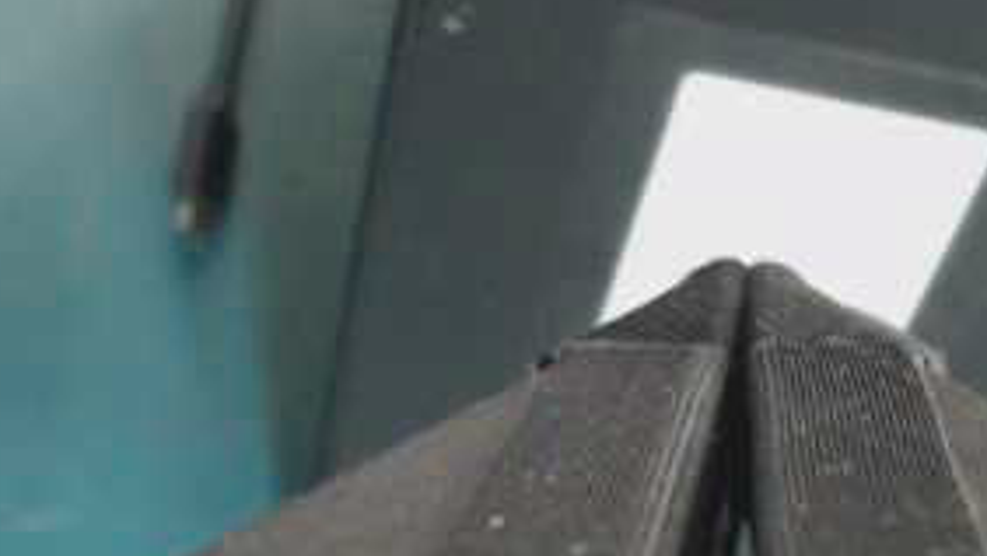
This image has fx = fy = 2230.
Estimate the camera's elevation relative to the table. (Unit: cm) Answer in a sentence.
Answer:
The camera is at 36.5 cm.
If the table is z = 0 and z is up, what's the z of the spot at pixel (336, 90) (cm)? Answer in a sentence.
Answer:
It's 0.0 cm up.
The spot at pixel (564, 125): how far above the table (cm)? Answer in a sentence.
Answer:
Its height is 14.2 cm.
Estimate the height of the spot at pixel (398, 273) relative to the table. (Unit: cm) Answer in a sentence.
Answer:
It's 10.3 cm up.
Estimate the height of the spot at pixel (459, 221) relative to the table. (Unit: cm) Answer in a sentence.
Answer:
It's 11.7 cm up.
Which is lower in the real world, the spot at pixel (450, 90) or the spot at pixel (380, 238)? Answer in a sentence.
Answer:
The spot at pixel (380, 238) is lower.
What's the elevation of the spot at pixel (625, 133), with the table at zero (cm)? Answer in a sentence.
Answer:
It's 14.3 cm up.
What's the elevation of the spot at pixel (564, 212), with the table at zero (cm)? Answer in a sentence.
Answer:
Its height is 12.4 cm.
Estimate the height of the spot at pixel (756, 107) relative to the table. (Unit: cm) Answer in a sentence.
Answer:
It's 15.3 cm up.
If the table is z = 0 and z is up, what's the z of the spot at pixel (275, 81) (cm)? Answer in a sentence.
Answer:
It's 0.0 cm up.
